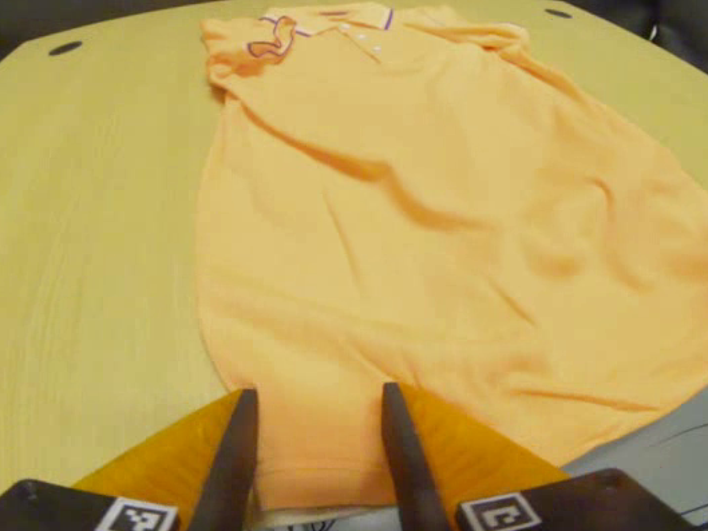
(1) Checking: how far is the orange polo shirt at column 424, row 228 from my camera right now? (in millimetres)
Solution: 232
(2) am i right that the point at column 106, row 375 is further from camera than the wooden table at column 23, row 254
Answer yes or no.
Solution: No.
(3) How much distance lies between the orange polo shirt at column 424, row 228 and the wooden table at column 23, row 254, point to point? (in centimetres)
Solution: 24.6
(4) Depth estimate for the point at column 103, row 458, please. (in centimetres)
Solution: 14.1
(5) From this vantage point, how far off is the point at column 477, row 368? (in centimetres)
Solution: 17.5
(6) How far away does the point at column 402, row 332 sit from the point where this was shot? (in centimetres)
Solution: 18.6
